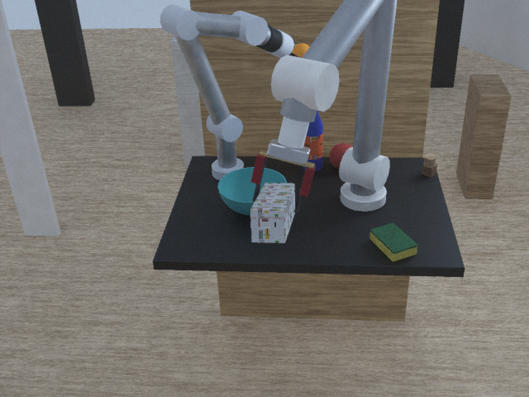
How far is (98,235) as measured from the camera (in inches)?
126.97

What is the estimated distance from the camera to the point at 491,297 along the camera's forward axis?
2.723 metres

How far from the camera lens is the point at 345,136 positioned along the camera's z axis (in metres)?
2.189

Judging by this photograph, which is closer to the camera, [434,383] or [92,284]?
[434,383]

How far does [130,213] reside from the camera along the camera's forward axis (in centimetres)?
338.3

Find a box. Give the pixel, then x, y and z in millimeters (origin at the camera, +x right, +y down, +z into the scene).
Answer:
(273, 213), at (17, 30, 1251)

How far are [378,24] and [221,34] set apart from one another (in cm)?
39.6

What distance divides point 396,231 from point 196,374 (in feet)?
3.901

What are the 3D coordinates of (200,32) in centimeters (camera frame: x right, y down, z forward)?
(-16.0, -41.5, 158.9)

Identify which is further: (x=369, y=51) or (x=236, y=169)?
(x=236, y=169)

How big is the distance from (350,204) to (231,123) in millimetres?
401

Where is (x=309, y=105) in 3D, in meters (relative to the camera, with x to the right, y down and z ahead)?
(0.088, -0.182, 1.243)

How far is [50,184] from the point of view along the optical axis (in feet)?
12.081

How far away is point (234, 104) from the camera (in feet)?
7.090

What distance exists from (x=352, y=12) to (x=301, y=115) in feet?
0.867

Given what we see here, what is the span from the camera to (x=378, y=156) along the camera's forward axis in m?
1.656

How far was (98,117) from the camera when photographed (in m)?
4.436

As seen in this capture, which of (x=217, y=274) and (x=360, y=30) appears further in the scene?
(x=217, y=274)
